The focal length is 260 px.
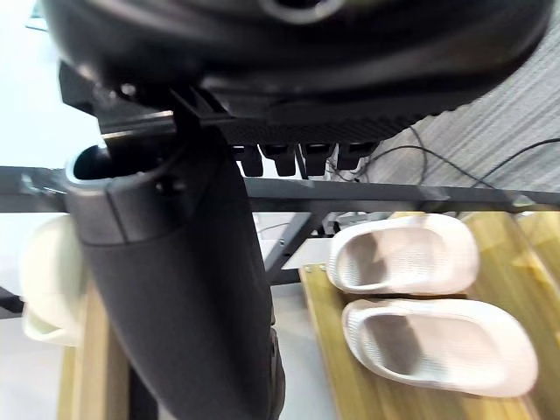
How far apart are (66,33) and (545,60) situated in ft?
2.795

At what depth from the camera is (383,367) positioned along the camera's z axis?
0.299 meters

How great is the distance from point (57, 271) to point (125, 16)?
163 millimetres

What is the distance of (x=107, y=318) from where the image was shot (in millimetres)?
153

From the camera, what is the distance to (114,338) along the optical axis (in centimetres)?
15.8

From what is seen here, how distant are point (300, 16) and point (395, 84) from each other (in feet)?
0.065

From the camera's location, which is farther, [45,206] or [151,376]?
[45,206]

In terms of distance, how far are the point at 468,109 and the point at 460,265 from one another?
64.4cm

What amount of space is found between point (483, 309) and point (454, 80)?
279mm

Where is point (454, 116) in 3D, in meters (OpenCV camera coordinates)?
(0.482, -0.278, 0.746)

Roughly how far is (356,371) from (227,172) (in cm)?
34.0

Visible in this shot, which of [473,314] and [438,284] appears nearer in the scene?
[473,314]

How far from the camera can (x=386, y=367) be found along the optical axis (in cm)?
29.9

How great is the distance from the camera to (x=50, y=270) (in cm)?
14.6

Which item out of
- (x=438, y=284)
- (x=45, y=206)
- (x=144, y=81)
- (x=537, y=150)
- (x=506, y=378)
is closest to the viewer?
(x=144, y=81)

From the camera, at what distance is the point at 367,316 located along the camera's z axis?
31.7 centimetres

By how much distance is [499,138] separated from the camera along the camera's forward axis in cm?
63.9

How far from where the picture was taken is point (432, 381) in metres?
0.284

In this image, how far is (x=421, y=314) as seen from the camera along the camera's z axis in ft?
0.952

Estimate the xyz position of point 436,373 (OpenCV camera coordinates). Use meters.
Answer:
(0.164, 0.173, 0.285)

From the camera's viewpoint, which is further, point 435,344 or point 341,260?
point 341,260

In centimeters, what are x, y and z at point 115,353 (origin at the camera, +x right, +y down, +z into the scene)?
(-10.3, 8.4, 15.7)

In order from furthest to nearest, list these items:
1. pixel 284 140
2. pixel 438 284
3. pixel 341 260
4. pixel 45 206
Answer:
pixel 341 260
pixel 438 284
pixel 45 206
pixel 284 140
